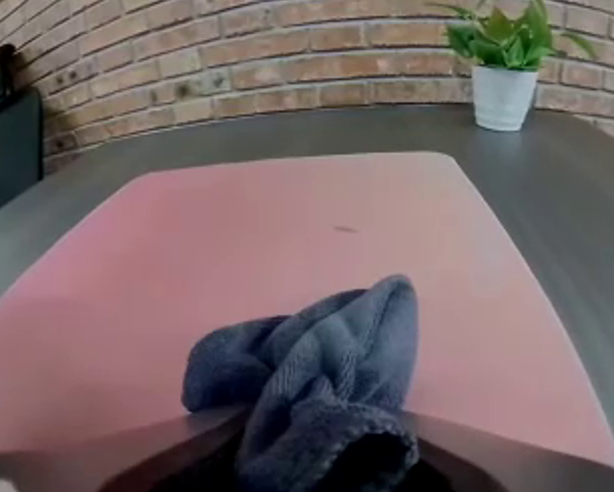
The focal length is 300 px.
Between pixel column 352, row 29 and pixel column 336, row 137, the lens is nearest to pixel column 336, row 137.
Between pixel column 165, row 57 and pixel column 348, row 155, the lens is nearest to pixel column 348, row 155.
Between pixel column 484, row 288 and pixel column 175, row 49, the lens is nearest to pixel column 484, row 288.
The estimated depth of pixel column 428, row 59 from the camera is 53.3 centimeters.
